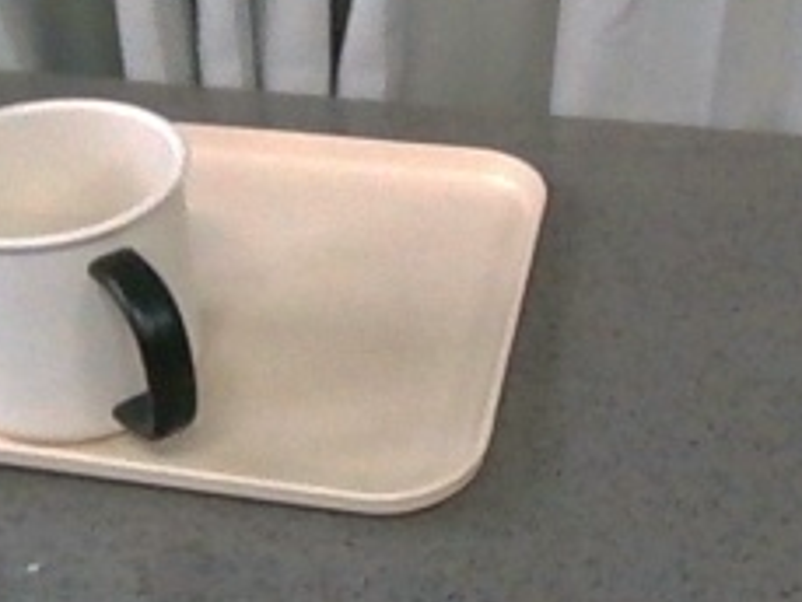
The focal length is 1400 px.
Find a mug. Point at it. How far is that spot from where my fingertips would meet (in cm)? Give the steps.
Where the fingertips would meet: at (559, 556), depth ≈ 10.0 cm
Mug: at (54, 323), depth ≈ 44.3 cm
Ahead = object depth - fingertip depth = 44.3 - 10.0 = 34.3 cm
Right of the fingertips ≈ -13.3 cm
Down from the fingertips ≈ 0.3 cm
Straight-line distance = √(ahead² + right² + down²) = √(34.3² + (-13.3)² + 0.3²) = 36.8 cm
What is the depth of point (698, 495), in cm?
45.5
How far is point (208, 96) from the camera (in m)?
0.700
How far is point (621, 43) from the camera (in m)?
0.648
